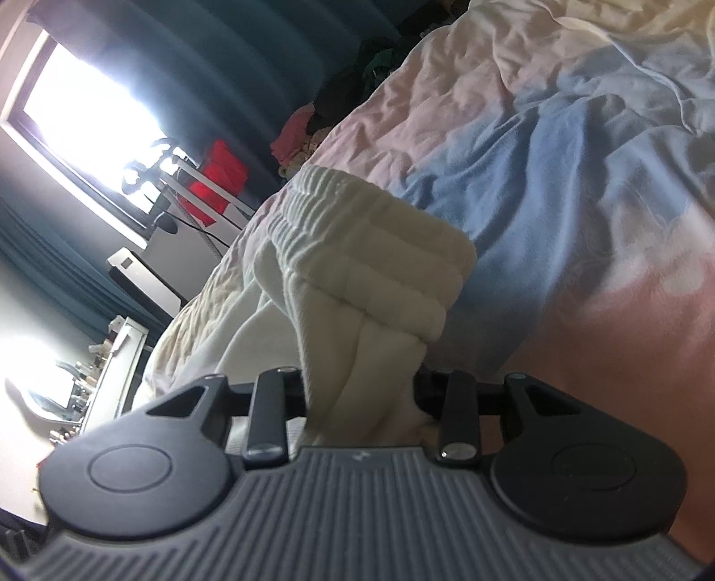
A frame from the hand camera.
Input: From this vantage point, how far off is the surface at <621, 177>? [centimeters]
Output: 14.9 cm
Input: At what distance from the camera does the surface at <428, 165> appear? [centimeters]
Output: 31.3 cm
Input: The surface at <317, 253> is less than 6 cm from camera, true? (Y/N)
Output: N
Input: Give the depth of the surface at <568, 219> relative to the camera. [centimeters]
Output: 16.6 cm
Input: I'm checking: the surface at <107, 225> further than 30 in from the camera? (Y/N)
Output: Y
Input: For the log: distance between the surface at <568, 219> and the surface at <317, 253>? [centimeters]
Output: 15.0 cm
